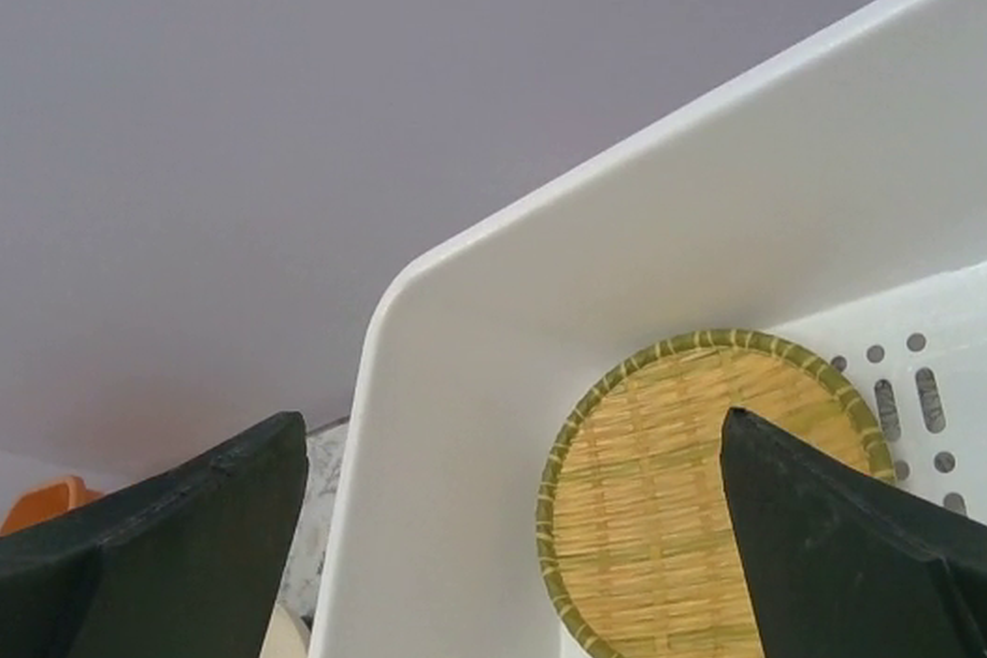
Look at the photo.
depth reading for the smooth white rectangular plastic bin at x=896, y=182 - 0.29 metres
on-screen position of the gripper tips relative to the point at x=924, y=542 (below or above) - above
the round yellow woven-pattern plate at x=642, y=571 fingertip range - 0.24 metres
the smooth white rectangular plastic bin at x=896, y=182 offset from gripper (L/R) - 0.15 metres to the right
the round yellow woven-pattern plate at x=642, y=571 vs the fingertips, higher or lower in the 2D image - lower
